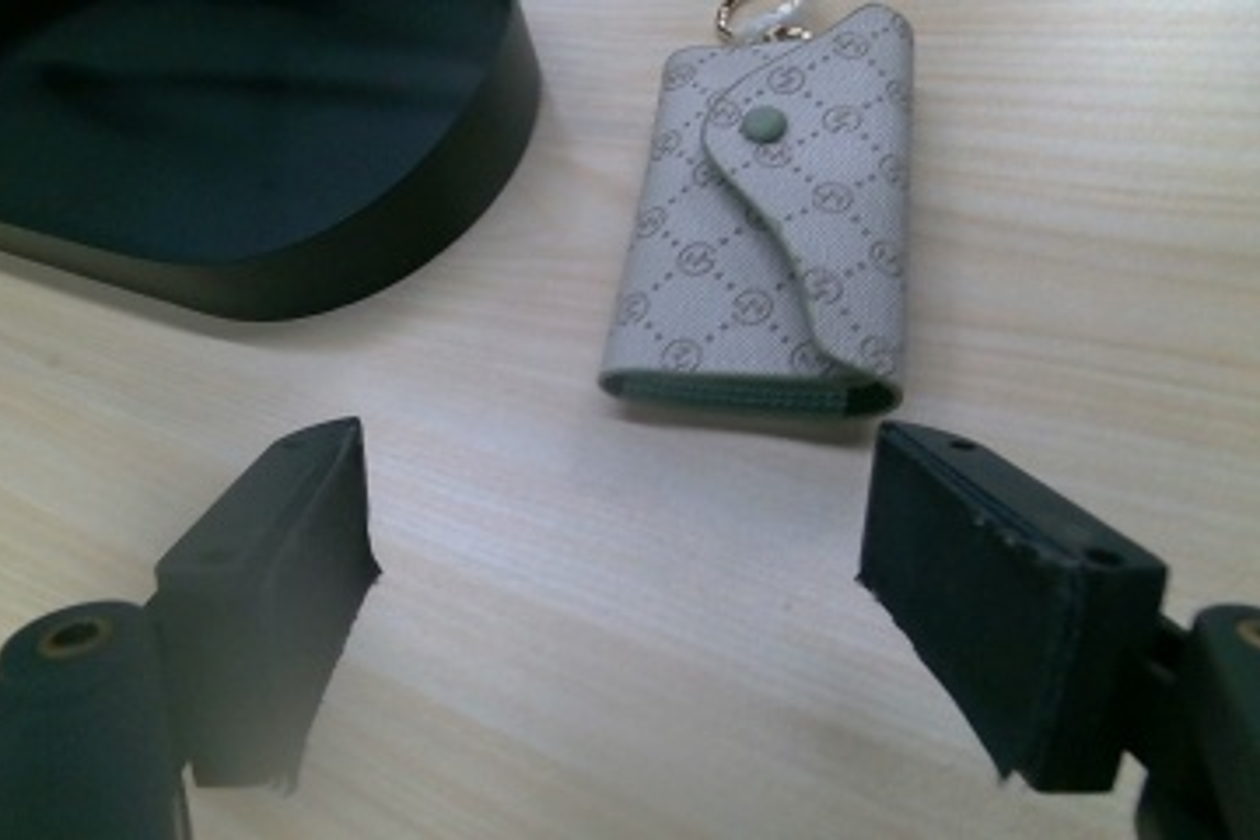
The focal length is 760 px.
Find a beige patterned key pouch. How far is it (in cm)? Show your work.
Position in the image: (757, 323)
Edges: (640, 205), (903, 213)
Size in pixels = sqrt((903 - 640)^2 + (213 - 205)^2) = 263 px
Real size ≈ 5.9 cm
Depth = focal length * real size / size in pixels = 760 * 5.9 / 263 = 17.0 cm
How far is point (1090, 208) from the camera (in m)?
0.177
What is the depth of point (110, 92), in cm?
30.4
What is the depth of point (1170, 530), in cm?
14.5
